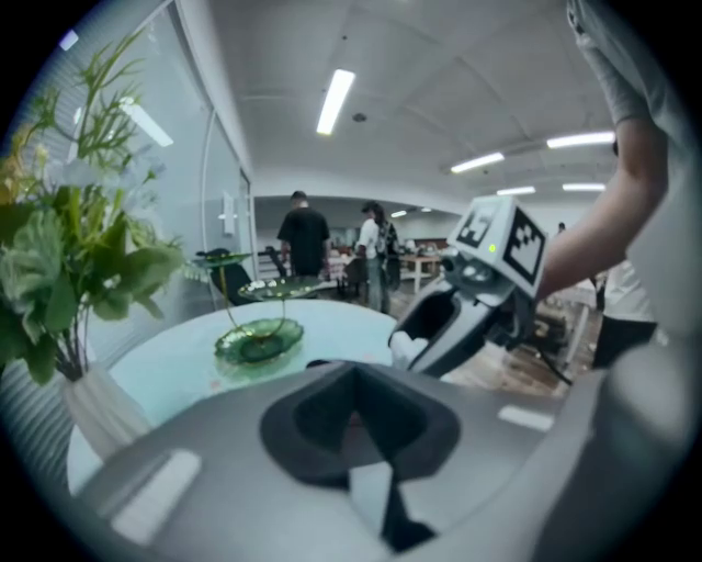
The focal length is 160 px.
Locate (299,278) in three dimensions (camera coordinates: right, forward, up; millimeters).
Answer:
(-160, 492, 7)

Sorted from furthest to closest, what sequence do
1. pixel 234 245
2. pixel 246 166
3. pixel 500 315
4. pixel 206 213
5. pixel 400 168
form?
pixel 400 168
pixel 246 166
pixel 234 245
pixel 206 213
pixel 500 315

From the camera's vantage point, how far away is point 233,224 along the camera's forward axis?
1.78 metres

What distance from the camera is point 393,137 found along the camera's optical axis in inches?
127.02

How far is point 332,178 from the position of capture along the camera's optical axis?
3.34 metres

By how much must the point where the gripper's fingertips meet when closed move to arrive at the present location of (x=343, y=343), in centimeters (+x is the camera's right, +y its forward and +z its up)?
(-3.3, 35.1, -12.7)

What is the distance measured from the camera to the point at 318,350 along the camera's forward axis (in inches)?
16.73

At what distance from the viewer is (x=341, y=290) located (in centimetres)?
334.8

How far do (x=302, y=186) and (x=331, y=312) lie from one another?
3.43m

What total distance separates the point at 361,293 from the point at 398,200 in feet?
8.63

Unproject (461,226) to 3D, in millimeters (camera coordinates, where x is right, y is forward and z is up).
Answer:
(121, 161, 60)

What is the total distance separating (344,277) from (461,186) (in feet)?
17.28

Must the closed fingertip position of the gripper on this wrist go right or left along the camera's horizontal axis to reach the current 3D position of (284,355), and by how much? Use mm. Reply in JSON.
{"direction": "left", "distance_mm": 188}

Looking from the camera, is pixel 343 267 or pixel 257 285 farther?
pixel 343 267

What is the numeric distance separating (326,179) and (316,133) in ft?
3.63

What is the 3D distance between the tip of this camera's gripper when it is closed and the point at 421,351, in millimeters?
66

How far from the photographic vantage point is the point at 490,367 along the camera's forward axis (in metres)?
1.16

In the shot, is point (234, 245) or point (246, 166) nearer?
point (234, 245)

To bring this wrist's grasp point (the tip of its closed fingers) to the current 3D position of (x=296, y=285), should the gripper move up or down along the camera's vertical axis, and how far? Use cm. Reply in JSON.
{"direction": "up", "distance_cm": 3.8}

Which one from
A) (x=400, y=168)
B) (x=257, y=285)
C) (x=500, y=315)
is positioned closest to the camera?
(x=500, y=315)

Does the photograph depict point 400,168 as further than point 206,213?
Yes

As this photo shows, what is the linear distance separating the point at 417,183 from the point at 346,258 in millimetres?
3146

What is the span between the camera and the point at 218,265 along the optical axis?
320 millimetres

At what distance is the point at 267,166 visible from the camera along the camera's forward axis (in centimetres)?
280.1

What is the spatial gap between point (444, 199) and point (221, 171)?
548.6cm

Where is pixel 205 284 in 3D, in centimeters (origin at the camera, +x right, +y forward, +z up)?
(-118.0, 107.7, -3.3)

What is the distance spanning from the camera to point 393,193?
153.20 inches
